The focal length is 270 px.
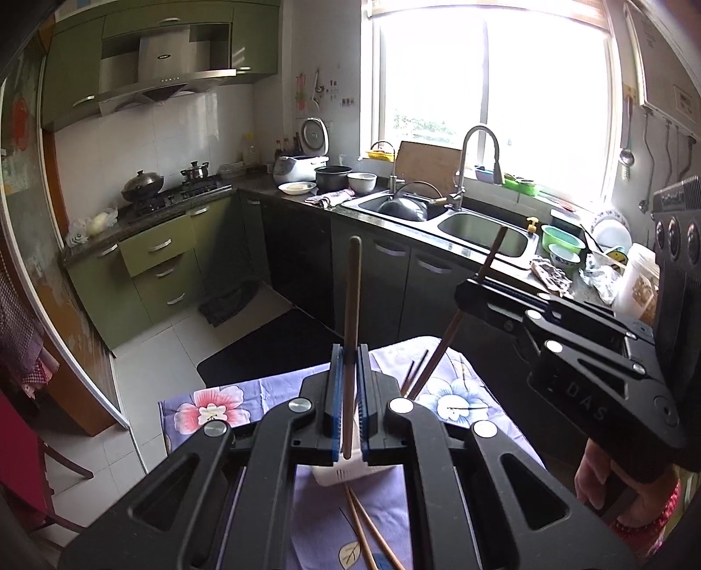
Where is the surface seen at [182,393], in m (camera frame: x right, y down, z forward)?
(-0.940, 0.601, 1.231)

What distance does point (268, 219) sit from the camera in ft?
5.02

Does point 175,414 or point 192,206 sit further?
point 192,206

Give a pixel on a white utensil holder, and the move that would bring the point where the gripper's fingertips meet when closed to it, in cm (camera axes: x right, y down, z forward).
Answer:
(345, 475), offset (-0.4, 23.1, 18.5)

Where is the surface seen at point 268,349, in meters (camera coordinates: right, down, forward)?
(-0.480, 0.372, 1.545)

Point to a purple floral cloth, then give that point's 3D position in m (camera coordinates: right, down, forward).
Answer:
(210, 407), at (-0.276, 0.242, 0.453)

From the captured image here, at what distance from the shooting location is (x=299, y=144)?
1.74 meters

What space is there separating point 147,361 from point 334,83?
2221mm

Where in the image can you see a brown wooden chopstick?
[351,297]

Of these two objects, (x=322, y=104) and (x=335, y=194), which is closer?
(x=335, y=194)

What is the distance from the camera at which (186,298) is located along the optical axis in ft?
5.52

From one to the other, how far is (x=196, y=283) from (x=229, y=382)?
78.7cm

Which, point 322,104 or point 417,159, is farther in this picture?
point 322,104

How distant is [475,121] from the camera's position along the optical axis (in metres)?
1.13

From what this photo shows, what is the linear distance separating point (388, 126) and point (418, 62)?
49.3 centimetres

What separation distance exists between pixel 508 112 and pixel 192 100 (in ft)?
7.23

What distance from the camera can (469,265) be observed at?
794 millimetres

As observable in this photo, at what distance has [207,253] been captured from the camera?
1.67 meters

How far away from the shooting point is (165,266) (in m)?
1.45

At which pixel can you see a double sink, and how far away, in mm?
[482, 228], 1110 mm

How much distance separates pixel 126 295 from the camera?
4.230 ft

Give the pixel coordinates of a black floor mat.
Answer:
(271,342)
